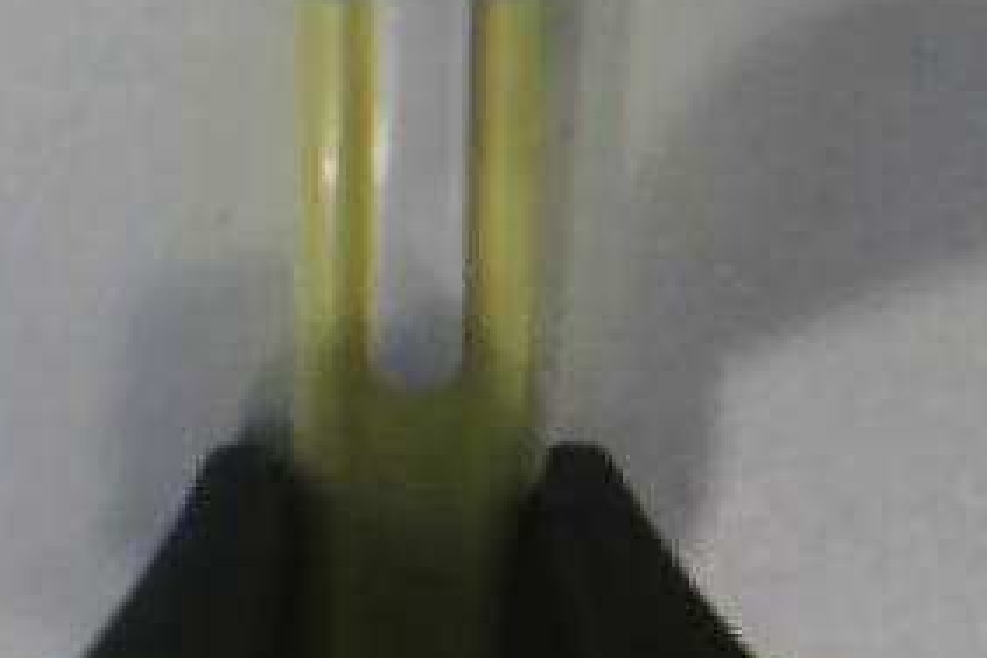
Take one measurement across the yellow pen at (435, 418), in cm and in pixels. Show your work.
Actual size ≈ 1.5 cm
Edges: (295, 417), (529, 419)
Size in the image = √((529 − 295)² + (419 − 417)²) = 234 px
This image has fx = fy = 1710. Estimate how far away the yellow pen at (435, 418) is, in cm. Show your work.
Depth = focal length × actual size / size in the image = 1710 × 1.5 / 234 = 11.0 cm
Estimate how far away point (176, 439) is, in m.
0.121
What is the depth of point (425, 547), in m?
0.111
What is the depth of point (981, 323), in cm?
12.1
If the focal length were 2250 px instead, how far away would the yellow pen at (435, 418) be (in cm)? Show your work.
Depth = focal length × actual size / size in the image = 2250 × 1.5 / 234 = 14.4 cm
